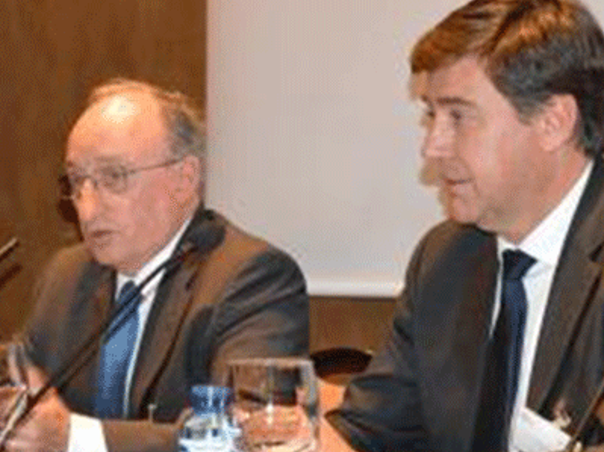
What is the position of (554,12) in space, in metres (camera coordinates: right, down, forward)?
(0.38, -0.32, 4.39)

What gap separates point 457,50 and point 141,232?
4.19 feet

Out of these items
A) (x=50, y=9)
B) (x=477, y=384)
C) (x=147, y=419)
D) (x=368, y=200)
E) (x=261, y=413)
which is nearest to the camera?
(x=261, y=413)

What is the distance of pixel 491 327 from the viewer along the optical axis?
175 inches

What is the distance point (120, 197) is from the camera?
5547mm

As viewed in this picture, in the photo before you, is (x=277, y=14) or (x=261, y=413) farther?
(x=277, y=14)

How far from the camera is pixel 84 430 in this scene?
14.9 feet

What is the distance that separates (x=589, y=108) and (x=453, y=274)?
363 millimetres

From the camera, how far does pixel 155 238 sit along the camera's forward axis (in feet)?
18.2

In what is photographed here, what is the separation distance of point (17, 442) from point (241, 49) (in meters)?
3.01

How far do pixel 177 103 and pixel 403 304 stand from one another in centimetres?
116

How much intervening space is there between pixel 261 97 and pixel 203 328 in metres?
2.06

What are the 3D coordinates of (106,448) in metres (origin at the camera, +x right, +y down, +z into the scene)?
(-0.30, 0.35, 4.58)

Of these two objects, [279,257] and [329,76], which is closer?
[279,257]

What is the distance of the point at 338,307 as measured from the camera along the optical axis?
22.9 feet

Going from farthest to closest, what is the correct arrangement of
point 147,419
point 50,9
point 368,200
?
point 50,9 > point 368,200 > point 147,419

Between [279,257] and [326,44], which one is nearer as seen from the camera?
[279,257]

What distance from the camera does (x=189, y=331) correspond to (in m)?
5.25

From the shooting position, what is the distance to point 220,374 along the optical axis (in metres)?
5.07

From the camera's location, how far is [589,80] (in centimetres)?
444

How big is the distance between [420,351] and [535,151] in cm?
38

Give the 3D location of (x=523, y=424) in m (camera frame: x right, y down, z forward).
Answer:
(0.30, 0.27, 3.98)

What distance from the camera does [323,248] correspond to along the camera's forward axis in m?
6.98
